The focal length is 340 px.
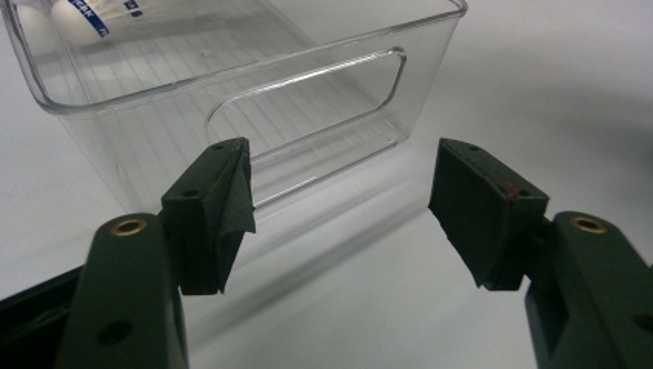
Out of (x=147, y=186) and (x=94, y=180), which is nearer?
(x=147, y=186)

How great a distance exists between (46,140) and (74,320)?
0.166 metres

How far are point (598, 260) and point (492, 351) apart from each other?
0.295 feet

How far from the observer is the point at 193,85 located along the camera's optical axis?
0.298 feet

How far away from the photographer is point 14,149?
16.6 cm

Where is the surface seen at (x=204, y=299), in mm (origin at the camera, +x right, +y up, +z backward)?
(-49, -46, -134)

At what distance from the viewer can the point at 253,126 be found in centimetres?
19.3

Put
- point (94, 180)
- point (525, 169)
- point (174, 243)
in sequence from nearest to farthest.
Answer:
point (174, 243) → point (94, 180) → point (525, 169)

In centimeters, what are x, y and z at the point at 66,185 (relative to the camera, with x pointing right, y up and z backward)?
(-12.3, 0.0, -15.7)

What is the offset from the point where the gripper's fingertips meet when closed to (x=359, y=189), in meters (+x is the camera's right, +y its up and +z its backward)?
(0.012, -0.007, -0.069)

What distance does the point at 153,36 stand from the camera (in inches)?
9.41

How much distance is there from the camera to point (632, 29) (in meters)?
0.348

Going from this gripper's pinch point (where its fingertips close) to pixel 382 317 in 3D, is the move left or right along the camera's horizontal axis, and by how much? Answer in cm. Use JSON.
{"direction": "right", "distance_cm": 1.8}

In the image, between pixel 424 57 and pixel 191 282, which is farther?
pixel 424 57

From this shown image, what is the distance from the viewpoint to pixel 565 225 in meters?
0.072

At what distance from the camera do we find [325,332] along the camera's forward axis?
131mm

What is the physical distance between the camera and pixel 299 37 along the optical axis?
0.260 m

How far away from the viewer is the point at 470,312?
5.61 inches

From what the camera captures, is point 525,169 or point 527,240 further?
point 525,169

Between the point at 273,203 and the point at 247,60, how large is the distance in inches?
4.77

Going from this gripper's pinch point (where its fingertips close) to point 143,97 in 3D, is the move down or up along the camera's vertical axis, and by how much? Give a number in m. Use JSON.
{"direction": "up", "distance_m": 0.018}

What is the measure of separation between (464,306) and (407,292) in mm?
25

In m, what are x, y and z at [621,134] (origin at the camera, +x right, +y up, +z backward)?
(0.207, 0.035, -0.233)

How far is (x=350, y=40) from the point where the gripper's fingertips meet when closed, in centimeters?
4.6

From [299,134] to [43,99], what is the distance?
126 mm

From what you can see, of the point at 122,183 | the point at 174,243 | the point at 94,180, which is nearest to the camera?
the point at 174,243

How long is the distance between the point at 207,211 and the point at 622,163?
0.259m
